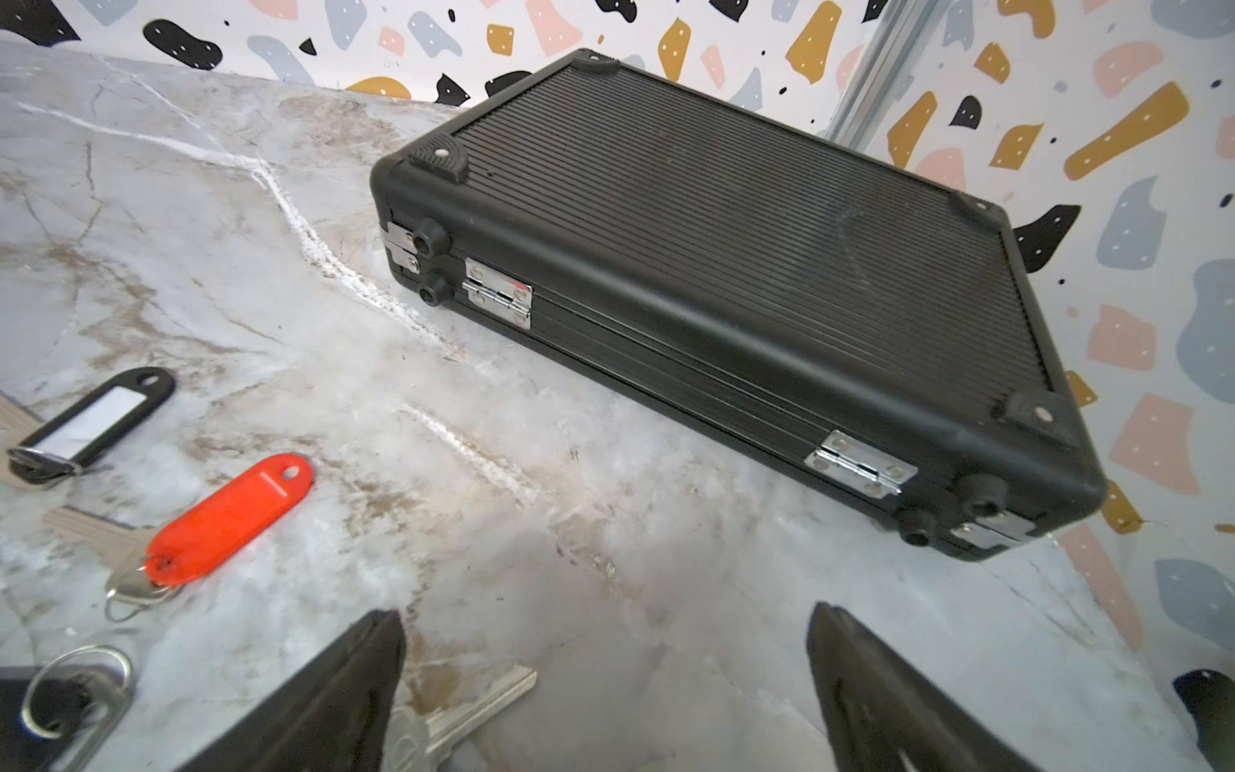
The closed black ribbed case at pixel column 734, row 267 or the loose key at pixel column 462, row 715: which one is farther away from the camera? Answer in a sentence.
Comparing how far the closed black ribbed case at pixel column 734, row 267 and the loose key at pixel column 462, row 715 are from the camera, the farther is the closed black ribbed case.
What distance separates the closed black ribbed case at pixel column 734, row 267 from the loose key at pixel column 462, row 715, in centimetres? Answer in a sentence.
Going straight from the closed black ribbed case at pixel column 734, row 267 to the loose key at pixel column 462, row 715 covers 17.3 cm.
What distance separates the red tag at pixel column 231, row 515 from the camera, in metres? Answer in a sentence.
Seen from the camera, the red tag at pixel column 231, row 515 lies at a depth of 0.146 m.
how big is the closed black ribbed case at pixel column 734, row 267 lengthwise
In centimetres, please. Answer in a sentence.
Judging from the image, the closed black ribbed case at pixel column 734, row 267 is about 28.2 cm long.
